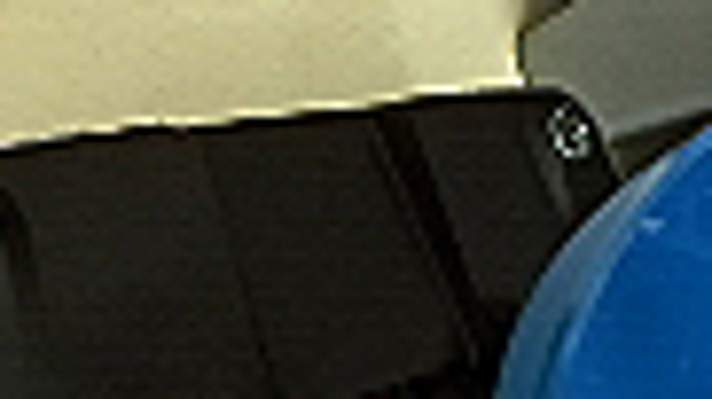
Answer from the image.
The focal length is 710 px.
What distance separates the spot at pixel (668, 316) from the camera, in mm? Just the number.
185
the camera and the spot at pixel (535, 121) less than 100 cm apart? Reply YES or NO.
YES.
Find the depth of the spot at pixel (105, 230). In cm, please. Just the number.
47.3
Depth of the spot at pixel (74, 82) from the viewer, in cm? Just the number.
78.8
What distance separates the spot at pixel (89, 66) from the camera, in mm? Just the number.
799
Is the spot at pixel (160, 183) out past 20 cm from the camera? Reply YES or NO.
YES.
